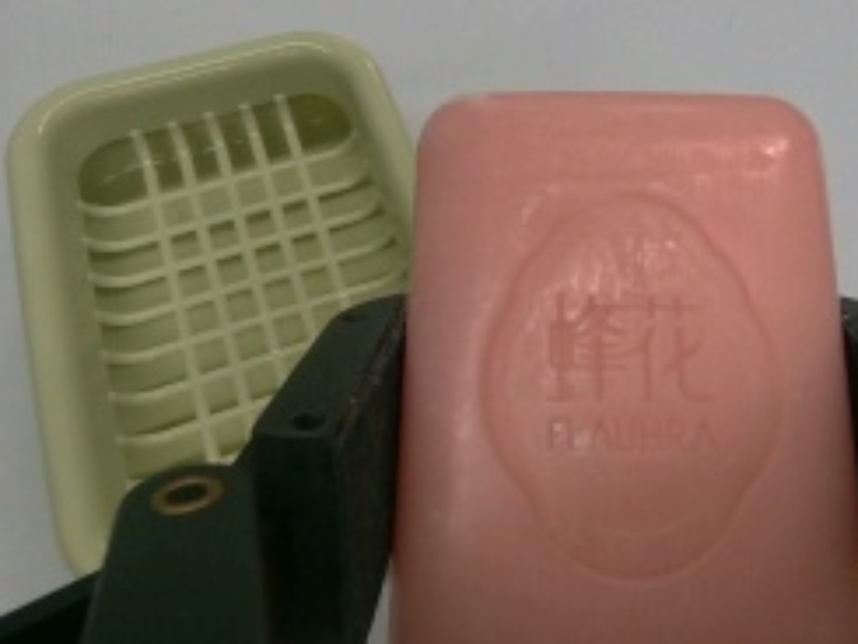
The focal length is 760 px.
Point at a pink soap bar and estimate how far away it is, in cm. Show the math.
Pixel: (632, 561)
Opposite edges: (404, 411), (845, 411)
Size in pixels = 845 - 404 = 441 px
Real size: about 4.8 cm
Distance = focal length * real size / size in pixels = 760 * 4.8 / 441 = 8.3 cm
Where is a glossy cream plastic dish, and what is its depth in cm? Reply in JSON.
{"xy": [208, 169], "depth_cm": 18.6}
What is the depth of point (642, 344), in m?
0.081
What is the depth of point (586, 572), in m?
0.076
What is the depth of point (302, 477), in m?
0.068
